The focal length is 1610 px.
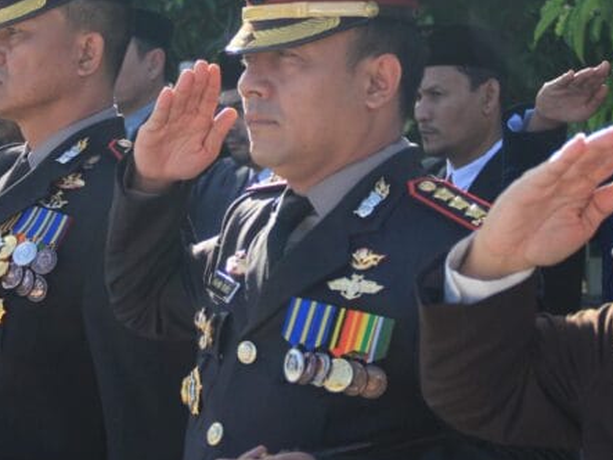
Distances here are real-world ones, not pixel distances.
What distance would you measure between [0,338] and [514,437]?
1707 mm

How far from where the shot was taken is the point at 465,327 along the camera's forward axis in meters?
2.33

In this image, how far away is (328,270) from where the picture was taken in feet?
9.99

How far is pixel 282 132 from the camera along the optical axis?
3.24m

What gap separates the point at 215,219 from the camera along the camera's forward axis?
201 inches

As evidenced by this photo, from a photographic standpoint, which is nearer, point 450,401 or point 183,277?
point 450,401

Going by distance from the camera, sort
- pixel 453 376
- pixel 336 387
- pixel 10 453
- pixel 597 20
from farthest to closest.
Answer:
pixel 597 20 > pixel 10 453 > pixel 336 387 > pixel 453 376

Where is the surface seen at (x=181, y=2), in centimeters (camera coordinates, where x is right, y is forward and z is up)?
(-59, 767, 109)

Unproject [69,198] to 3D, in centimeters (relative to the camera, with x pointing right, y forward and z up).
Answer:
(-58, 394, 8)

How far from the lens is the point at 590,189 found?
88.0 inches

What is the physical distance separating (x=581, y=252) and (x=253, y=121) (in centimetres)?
197

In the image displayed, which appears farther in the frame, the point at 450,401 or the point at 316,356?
the point at 316,356

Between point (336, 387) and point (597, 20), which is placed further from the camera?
point (597, 20)

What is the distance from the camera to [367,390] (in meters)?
2.94

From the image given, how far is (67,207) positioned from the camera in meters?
3.92

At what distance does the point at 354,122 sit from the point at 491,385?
39.4 inches

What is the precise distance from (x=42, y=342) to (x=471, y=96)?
250 centimetres

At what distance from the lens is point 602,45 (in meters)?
6.34

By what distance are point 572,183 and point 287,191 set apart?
121cm

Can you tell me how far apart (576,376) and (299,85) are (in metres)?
1.06

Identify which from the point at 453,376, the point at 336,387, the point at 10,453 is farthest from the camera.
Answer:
the point at 10,453

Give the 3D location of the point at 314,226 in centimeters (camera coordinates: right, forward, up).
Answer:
(2, 316, 1)

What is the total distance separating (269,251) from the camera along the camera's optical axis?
3.17 m
